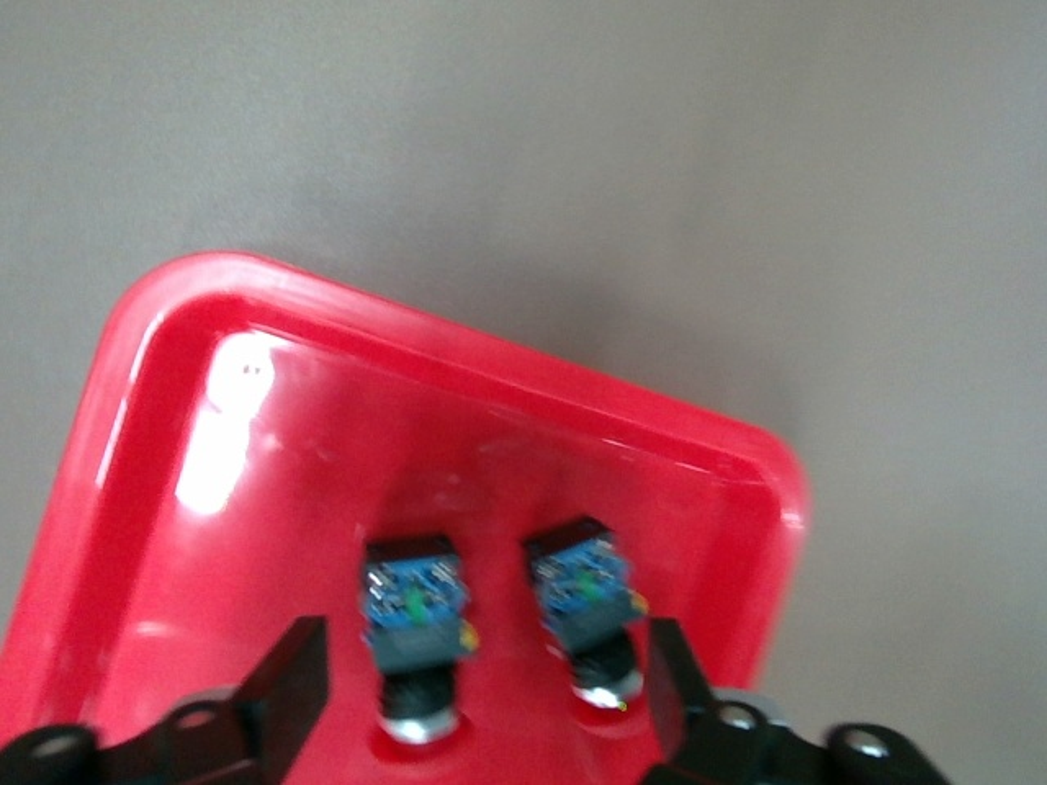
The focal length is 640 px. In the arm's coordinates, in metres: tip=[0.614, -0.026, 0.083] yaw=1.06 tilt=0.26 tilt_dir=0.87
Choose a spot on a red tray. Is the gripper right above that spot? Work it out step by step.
Red tray: at (278, 417)
Where the gripper would land: (453, 550)
Offset right in the image ≈ -0.058 m
Offset up in the image ≈ 0.049 m
Image right, in the arm's axes = (cos(yaw), sin(yaw)) = (cos(1.06), sin(1.06)) = (0.489, 0.872)
Image up, in the arm's axes = (-sin(yaw), cos(yaw)) = (-0.872, 0.489)
Move = offset right × image right + offset up × image up = -0.058 × (0.489, 0.872) + 0.049 × (-0.872, 0.489) = (-0.071, -0.027) m
New position = tip + move = (0.614, -0.026) + (-0.071, -0.027) = (0.543, -0.053) m
Length of the move = √((-0.071)² + (-0.027)²) = 0.076 m
Lined up (within 0.02 m)? 0.076 ≥ 0.02, so no
